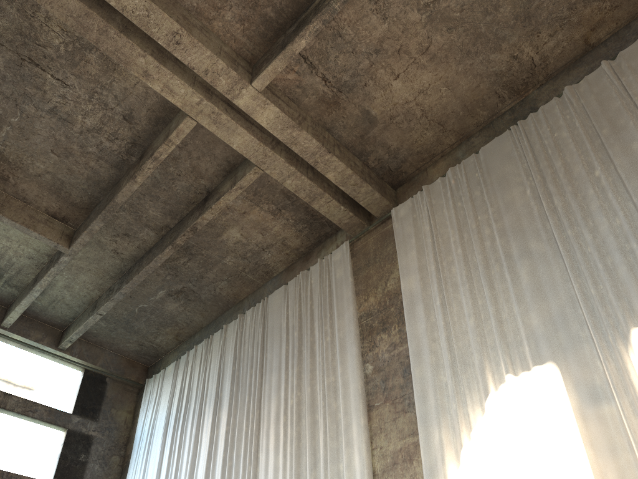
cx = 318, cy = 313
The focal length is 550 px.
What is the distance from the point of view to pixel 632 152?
7.09 metres

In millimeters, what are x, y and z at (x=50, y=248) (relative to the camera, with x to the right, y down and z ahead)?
(-5892, -1425, 12001)

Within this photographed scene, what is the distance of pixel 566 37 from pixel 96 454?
13526 mm

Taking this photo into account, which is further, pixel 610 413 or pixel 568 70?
pixel 568 70

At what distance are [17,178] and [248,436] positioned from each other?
6.62 meters

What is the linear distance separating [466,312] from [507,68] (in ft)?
13.6

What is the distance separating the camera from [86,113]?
30.8ft

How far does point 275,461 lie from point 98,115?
6.72 m

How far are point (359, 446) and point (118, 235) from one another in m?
7.01

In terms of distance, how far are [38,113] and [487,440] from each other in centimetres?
891

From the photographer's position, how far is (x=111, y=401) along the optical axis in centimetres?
1495

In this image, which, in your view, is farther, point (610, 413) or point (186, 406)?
point (186, 406)

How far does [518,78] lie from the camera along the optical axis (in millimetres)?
8967

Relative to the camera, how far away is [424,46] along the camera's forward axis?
8.53m

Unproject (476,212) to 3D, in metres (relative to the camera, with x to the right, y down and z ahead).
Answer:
(2.51, -1.61, 8.69)

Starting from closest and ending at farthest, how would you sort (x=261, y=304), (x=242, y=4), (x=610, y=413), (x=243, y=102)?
(x=610, y=413) < (x=242, y=4) < (x=243, y=102) < (x=261, y=304)

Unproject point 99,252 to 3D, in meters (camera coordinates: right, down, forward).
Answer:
(-4.86, -1.34, 12.13)

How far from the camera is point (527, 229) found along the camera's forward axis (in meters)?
7.78

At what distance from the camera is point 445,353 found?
7842mm

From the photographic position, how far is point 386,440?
821cm

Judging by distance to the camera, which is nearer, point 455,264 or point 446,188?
point 455,264

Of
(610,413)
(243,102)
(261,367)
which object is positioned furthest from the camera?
(261,367)

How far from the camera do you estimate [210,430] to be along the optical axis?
11.6 meters
